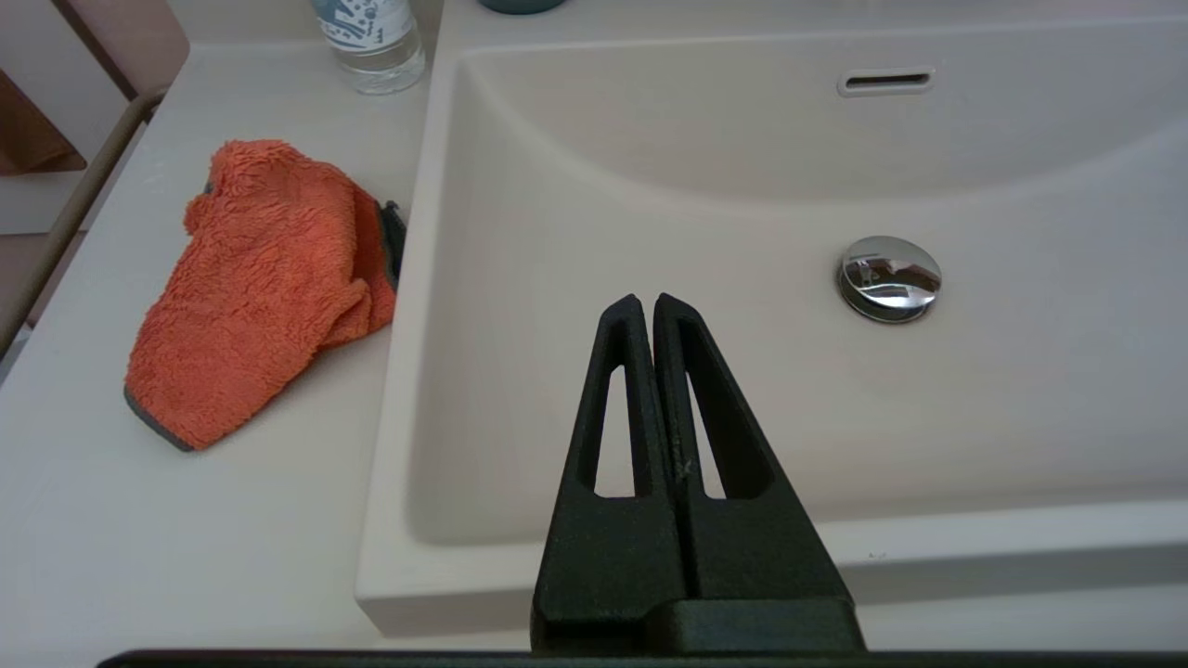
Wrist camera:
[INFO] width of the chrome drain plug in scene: 6.7 cm
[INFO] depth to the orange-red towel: 29.5 cm
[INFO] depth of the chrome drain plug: 41.8 cm
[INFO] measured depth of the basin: 46.2 cm
